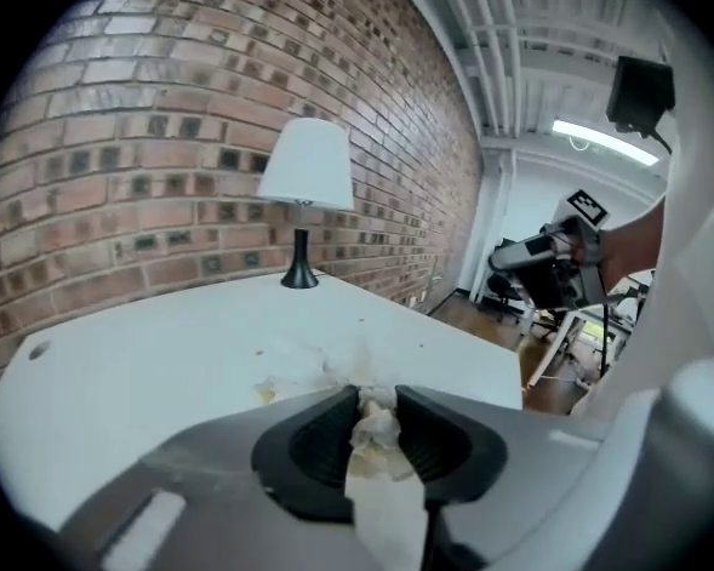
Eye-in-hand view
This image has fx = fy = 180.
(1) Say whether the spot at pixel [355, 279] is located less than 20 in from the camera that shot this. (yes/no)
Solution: no
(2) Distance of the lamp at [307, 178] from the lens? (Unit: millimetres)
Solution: 307 mm
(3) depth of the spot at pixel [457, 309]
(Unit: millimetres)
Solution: 2339 mm
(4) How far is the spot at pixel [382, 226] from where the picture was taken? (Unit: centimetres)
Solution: 83.5 cm
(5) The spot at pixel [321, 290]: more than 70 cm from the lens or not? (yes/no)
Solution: no
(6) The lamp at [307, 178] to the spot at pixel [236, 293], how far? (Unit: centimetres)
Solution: 27.5 cm
